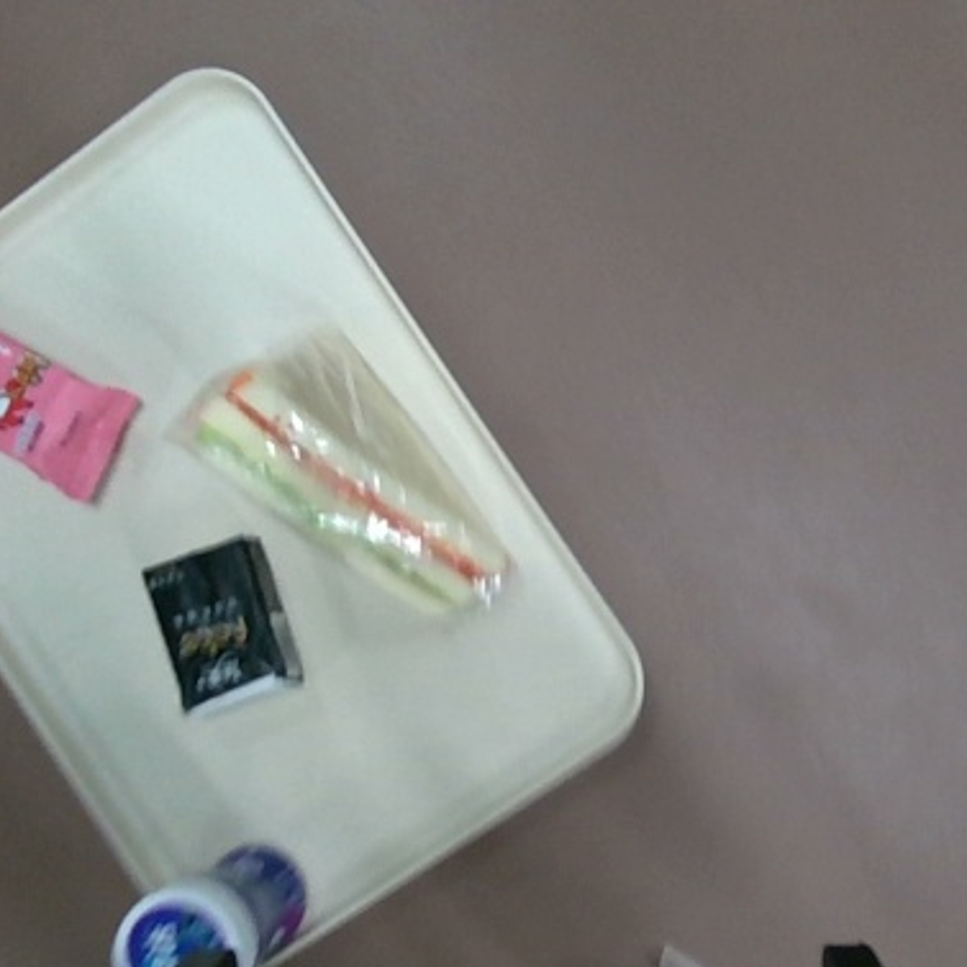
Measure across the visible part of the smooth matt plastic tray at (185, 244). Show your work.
Real size ≈ 38.5 cm
Edges: (9, 206), (444, 853)
Size in pixels = √((444 − 9)² + (853 − 206)²) = 780 px
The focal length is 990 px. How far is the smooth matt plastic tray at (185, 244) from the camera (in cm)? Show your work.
Distance = focal length × real size ÷ size in pixels = 990 × 38.5 ÷ 780 = 48.9 cm
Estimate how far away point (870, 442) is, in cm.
46.1
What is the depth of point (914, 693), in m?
0.46
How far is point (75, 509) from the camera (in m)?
0.49
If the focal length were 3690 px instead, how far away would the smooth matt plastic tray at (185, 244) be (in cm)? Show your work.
Distance = focal length × real size ÷ size in pixels = 3690 × 38.5 ÷ 780 = 182.1 cm
